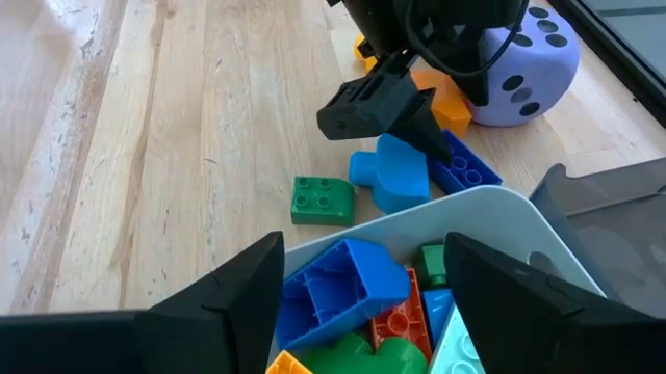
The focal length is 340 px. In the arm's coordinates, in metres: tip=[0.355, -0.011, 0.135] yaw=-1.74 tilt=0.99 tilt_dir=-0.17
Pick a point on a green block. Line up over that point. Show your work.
Green block: at (432, 263)
Where the gripper would land: (356, 303)
Offset right in the image: about 0.050 m
Offset up in the image: about 0.035 m
Image right, in the arm's axes = (cos(yaw), sin(yaw)) = (cos(-1.74), sin(-1.74)) = (-0.168, -0.986)
Image up, in the arm's axes = (-sin(yaw), cos(yaw)) = (0.986, -0.168)
Move = offset right * image right + offset up * image up = 0.050 * (-0.168, -0.986) + 0.035 * (0.986, -0.168) = (0.026, -0.055) m
New position = tip + move = (0.355, -0.011) + (0.026, -0.055) = (0.381, -0.066) m
Distance to move = sqrt(0.026^2 + (-0.055)^2) = 0.061 m
Lined up to begin with (within 0.02 m)? 0.061 >= 0.02, so no
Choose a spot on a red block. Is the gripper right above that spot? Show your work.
Red block: at (401, 318)
Where the gripper would land: (356, 303)
Offset right in the image: about 0.027 m
Offset up in the image: about 0.003 m
Image right, in the arm's axes = (cos(yaw), sin(yaw)) = (cos(-1.74), sin(-1.74)) = (-0.168, -0.986)
Image up, in the arm's axes = (-sin(yaw), cos(yaw)) = (0.986, -0.168)
Move = offset right * image right + offset up * image up = 0.027 * (-0.168, -0.986) + 0.003 * (0.986, -0.168) = (-0.002, -0.027) m
New position = tip + move = (0.355, -0.011) + (-0.002, -0.027) = (0.353, -0.038) m
Distance to move = sqrt((-0.002)^2 + (-0.027)^2) = 0.027 m
Lined up (within 0.02 m)? 0.027 >= 0.02, so no
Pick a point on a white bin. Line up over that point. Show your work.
White bin: at (500, 224)
Where the gripper would land: (356, 303)
Offset right in the image: about 0.088 m
Offset up in the image: about 0.050 m
Image right, in the arm's axes = (cos(yaw), sin(yaw)) = (cos(-1.74), sin(-1.74)) = (-0.168, -0.986)
Image up, in the arm's axes = (-sin(yaw), cos(yaw)) = (0.986, -0.168)
Move = offset right * image right + offset up * image up = 0.088 * (-0.168, -0.986) + 0.050 * (0.986, -0.168) = (0.035, -0.095) m
New position = tip + move = (0.355, -0.011) + (0.035, -0.095) = (0.390, -0.106) m
Distance to move = sqrt(0.035^2 + (-0.095)^2) = 0.101 m
Lined up to begin with (within 0.02 m)? 0.101 >= 0.02, so no
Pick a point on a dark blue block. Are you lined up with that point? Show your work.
Dark blue block: at (464, 165)
Where the gripper would land: (356, 303)
Offset right in the image: about 0.092 m
Offset up in the image: about 0.121 m
Image right, in the arm's axes = (cos(yaw), sin(yaw)) = (cos(-1.74), sin(-1.74)) = (-0.168, -0.986)
Image up, in the arm's axes = (-sin(yaw), cos(yaw)) = (0.986, -0.168)
Move = offset right * image right + offset up * image up = 0.092 * (-0.168, -0.986) + 0.121 * (0.986, -0.168) = (0.104, -0.111) m
New position = tip + move = (0.355, -0.011) + (0.104, -0.111) = (0.459, -0.122) m
Distance to move = sqrt(0.104^2 + (-0.111)^2) = 0.152 m
Lined up (within 0.02 m)? 0.152 >= 0.02, so no
